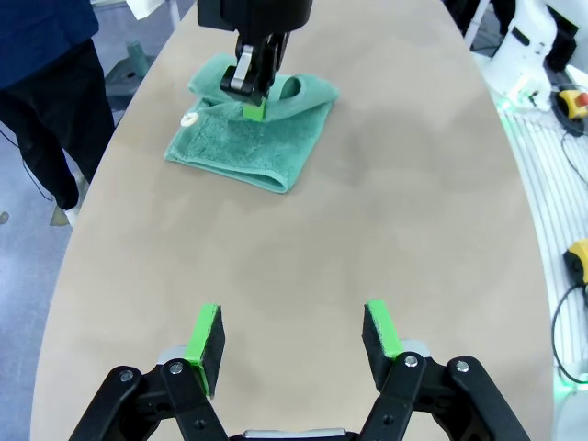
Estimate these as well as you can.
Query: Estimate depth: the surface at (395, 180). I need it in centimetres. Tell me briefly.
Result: The surface at (395, 180) is at a depth of 39.4 centimeters.
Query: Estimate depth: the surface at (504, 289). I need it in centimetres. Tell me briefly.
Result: The surface at (504, 289) is at a depth of 33.2 centimeters.
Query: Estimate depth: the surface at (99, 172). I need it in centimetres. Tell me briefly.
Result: The surface at (99, 172) is at a depth of 39.3 centimeters.
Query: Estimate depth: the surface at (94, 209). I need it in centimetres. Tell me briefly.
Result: The surface at (94, 209) is at a depth of 36.7 centimeters.
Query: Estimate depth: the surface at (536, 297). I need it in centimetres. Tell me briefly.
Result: The surface at (536, 297) is at a depth of 32.7 centimeters.
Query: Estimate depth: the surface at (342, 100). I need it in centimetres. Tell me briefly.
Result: The surface at (342, 100) is at a depth of 45.5 centimeters.
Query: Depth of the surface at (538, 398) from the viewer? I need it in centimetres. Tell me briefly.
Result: The camera is separated from the surface at (538, 398) by 27.1 centimeters.
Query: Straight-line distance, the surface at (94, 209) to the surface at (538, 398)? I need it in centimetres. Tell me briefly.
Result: Taking depth into account, the surface at (94, 209) and the surface at (538, 398) are 58.4 centimeters apart.
